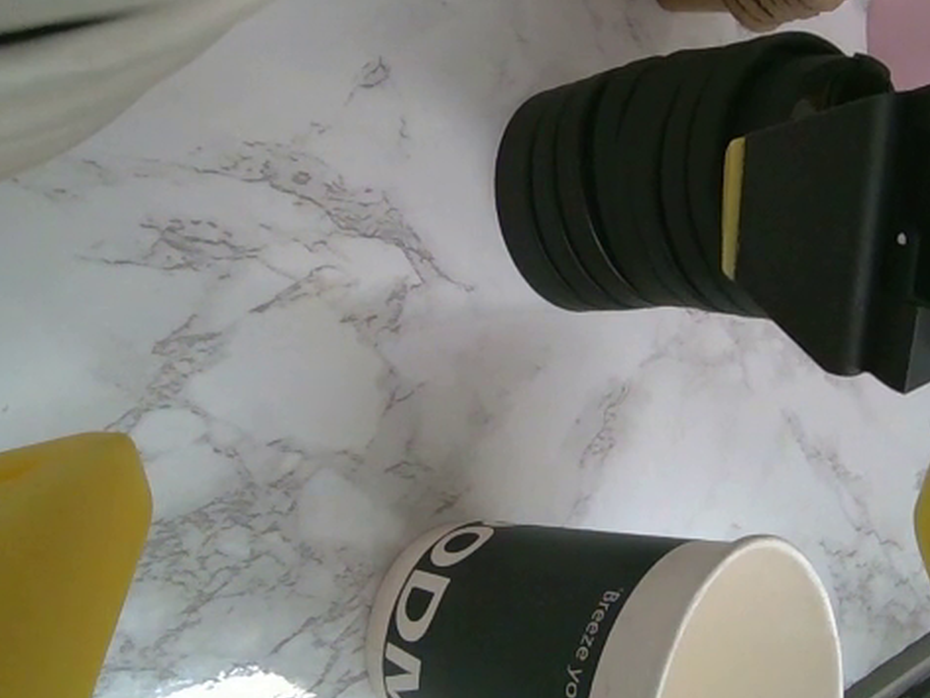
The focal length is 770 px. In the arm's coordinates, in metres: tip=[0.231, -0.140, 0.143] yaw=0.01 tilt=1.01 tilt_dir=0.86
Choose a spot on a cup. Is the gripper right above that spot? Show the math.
Cup: at (500, 618)
Spot straight below the gripper: (139, 424)
Offset right in the image ≈ 0.069 m
Offset up in the image ≈ -0.046 m
Image right, in the arm's axes = (cos(yaw), sin(yaw)) = (cos(0.01), sin(0.01)) = (1.000, 0.010)
Image up, in the arm's axes = (-sin(yaw), cos(yaw)) = (-0.010, 1.000)
Move = offset right × image right + offset up × image up = 0.069 × (1.000, 0.010) + (-0.046) × (-0.010, 1.000) = (0.069, -0.045) m
New position = tip + move = (0.231, -0.140) + (0.069, -0.045) = (0.300, -0.185) m
Distance to move = √(0.069² + (-0.045)²) = 0.082 m
Lined up (within 0.02 m)? 0.082 ≥ 0.02, so no
